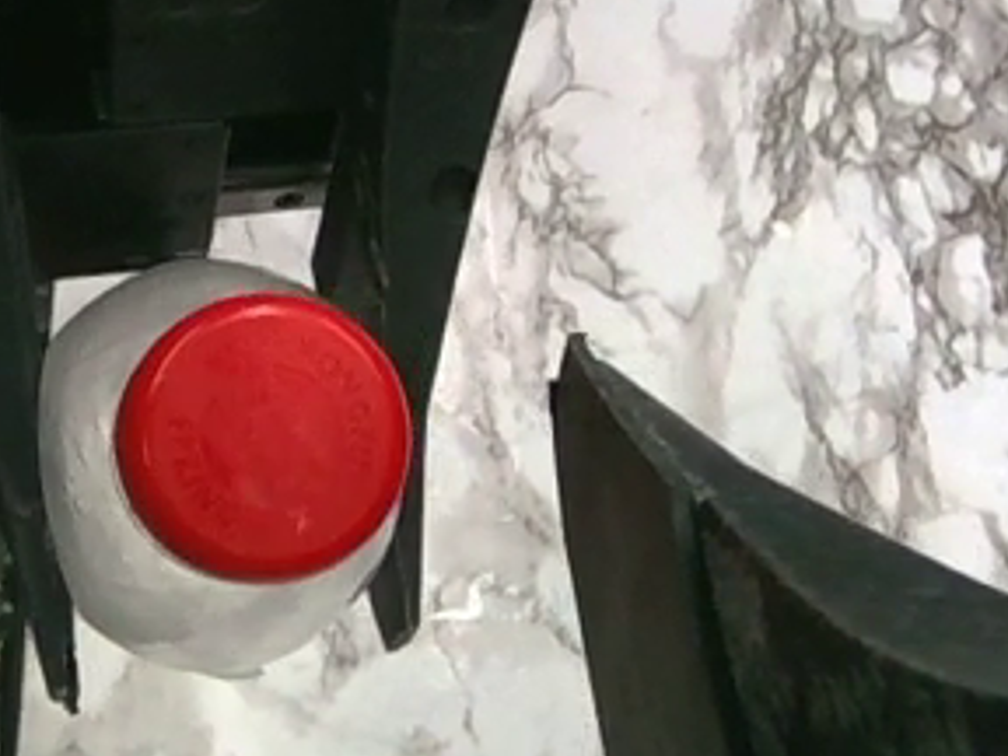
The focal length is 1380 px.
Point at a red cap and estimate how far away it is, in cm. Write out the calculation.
Position in the image: (267, 414)
Opposite edges: (117, 437), (411, 437)
Apparent size = 411 − 117 = 294 px
True size ≈ 3.1 cm
Distance from the camera = focal length × true size ÷ apparent size = 1380 × 3.1 ÷ 294 = 14.6 cm
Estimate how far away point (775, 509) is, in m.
0.100
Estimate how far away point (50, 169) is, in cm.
23.3
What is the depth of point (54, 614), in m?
0.218
